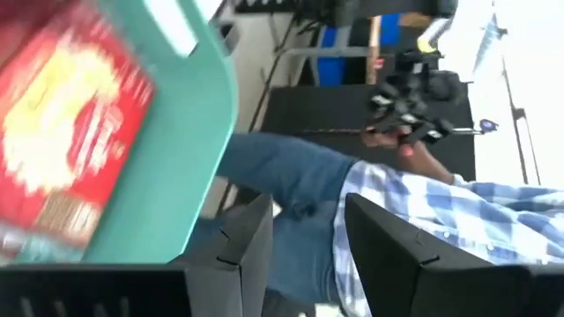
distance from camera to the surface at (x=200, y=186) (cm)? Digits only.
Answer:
25.2
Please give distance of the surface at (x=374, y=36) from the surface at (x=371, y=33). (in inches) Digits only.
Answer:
2.0
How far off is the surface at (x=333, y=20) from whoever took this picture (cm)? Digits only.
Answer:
80.2
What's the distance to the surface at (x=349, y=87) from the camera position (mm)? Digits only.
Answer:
2507
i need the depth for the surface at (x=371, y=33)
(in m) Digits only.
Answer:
2.621
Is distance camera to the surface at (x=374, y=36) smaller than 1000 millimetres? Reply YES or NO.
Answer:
NO
